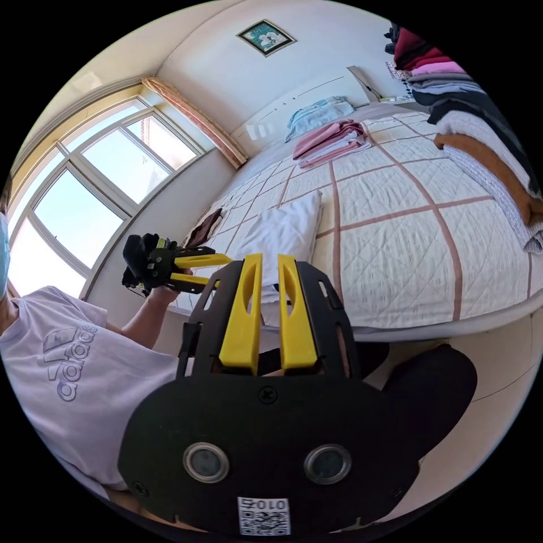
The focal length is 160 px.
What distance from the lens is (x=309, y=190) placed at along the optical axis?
0.525 meters

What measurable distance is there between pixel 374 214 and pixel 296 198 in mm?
327

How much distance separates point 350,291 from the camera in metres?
0.282

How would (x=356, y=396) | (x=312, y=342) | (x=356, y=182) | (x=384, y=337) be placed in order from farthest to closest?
1. (x=356, y=182)
2. (x=384, y=337)
3. (x=312, y=342)
4. (x=356, y=396)

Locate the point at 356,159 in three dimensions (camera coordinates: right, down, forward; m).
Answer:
(0.329, -0.463, 0.461)

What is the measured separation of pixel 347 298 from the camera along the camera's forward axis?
28.6cm

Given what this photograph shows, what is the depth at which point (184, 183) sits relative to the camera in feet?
5.636

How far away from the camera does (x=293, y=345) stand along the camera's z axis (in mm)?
65

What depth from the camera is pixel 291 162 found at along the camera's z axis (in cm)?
88.7

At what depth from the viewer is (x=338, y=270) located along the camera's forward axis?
30.4cm

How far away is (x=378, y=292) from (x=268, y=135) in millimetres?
2945

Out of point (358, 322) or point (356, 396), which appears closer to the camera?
point (356, 396)

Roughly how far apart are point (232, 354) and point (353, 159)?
728 millimetres

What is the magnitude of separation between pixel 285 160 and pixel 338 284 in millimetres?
1154

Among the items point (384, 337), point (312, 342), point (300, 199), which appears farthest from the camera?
point (300, 199)

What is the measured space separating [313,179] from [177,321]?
1.949m

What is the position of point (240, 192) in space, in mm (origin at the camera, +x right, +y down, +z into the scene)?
(-274, -736, 1223)

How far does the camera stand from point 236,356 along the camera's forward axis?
6.1 cm

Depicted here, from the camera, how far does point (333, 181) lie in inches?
18.28

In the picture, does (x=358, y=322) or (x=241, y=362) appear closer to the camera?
(x=241, y=362)

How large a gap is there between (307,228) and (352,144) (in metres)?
0.500

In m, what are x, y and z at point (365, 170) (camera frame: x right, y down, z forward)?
(0.306, -0.351, 0.393)

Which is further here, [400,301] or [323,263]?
[323,263]
